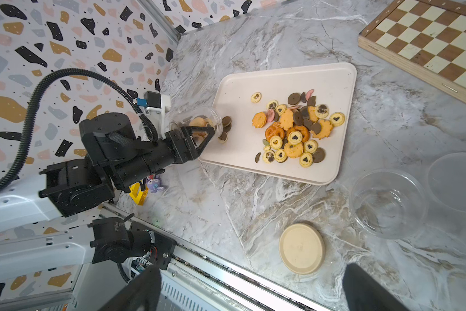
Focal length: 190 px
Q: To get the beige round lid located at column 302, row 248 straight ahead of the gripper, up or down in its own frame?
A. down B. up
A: A. down
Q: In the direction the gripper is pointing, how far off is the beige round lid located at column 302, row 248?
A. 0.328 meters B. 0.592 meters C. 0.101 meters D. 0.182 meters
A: D. 0.182 meters
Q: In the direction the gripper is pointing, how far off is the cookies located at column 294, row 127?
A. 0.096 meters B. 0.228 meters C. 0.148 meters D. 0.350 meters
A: D. 0.350 meters
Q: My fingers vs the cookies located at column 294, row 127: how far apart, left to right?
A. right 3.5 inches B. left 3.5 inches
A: A. right 3.5 inches
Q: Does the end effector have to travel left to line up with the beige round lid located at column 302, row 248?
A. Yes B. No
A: B. No
